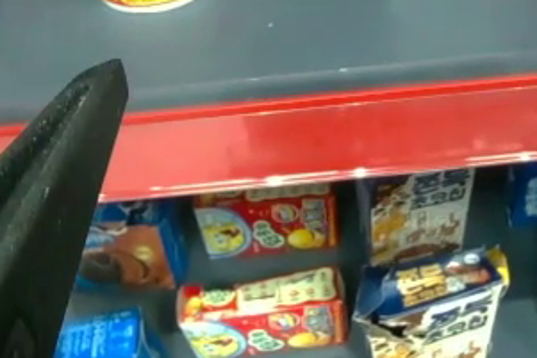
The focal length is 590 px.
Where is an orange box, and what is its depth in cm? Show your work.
Pixel: (277, 314)
Edge pixels: (180, 326), (343, 303)
Size in pixels = √((343 - 180)² + (326 - 303)²) = 165 px
True size ≈ 15.6 cm
Depth = focal length × true size / size in pixels = 590 × 15.6 / 165 = 55.8 cm
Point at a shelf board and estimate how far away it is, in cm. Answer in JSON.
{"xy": [316, 57], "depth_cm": 27.3}
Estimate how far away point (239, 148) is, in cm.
26.2
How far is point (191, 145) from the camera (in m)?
0.261
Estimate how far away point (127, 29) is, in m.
0.301
